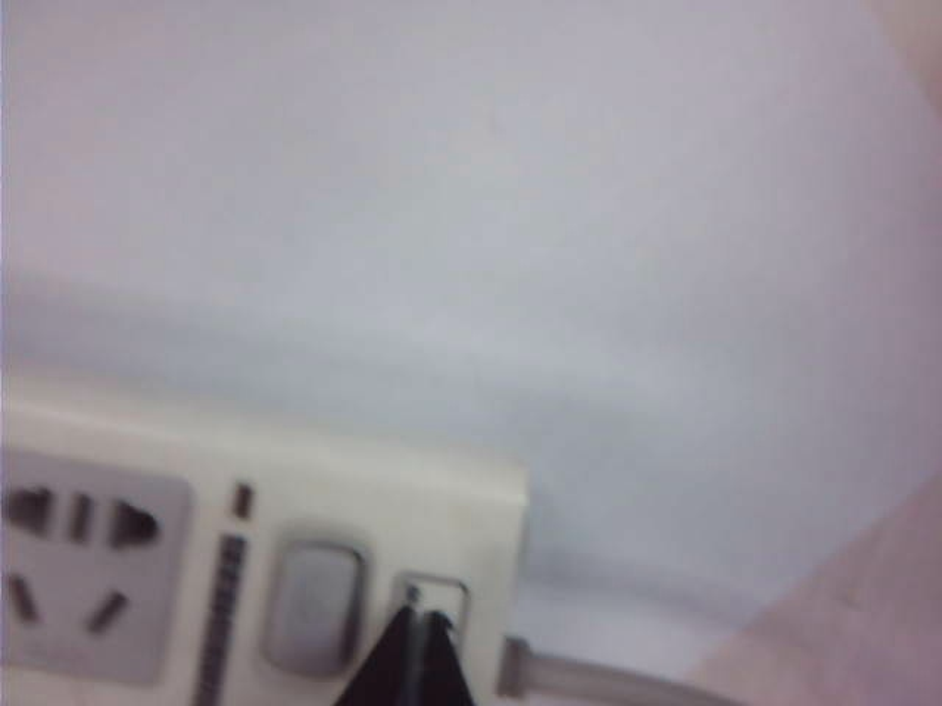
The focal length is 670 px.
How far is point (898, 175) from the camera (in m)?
0.16
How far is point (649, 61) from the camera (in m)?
0.15
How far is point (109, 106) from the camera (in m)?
0.14
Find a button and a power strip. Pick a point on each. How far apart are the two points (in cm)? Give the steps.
Button: pixel (315, 602), depth ≈ 11.2 cm
Power strip: pixel (203, 558), depth ≈ 11.0 cm
Difference in the image plane ≈ 2.0 cm
Depth difference = 11.2 − 11.0 = 0.2 cm
Distance = √(difference in the image plane² + depth difference²) = √(2.0² + 0.2²) = 2.0 cm
